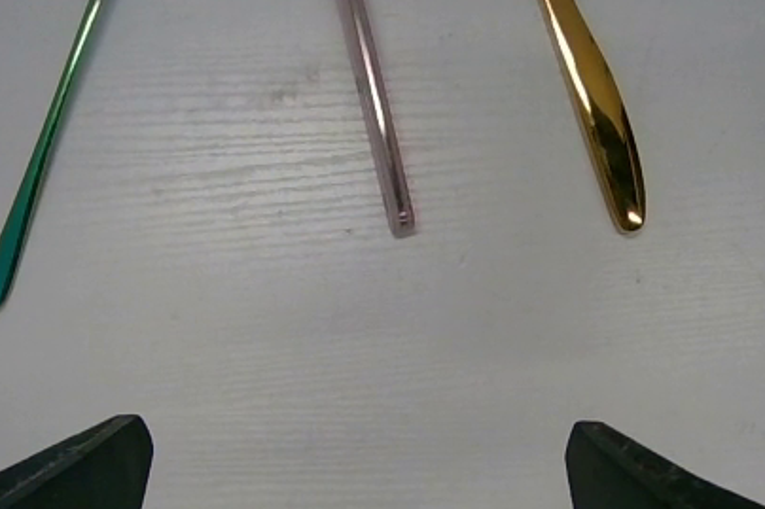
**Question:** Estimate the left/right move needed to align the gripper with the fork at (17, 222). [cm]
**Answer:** 13.8 cm to the left

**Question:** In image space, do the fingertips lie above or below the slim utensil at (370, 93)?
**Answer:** below

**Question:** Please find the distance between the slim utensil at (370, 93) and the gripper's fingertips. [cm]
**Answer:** ~17.6 cm

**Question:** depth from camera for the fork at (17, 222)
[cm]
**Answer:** ~28.6 cm

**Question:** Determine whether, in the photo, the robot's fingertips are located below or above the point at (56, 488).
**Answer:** above

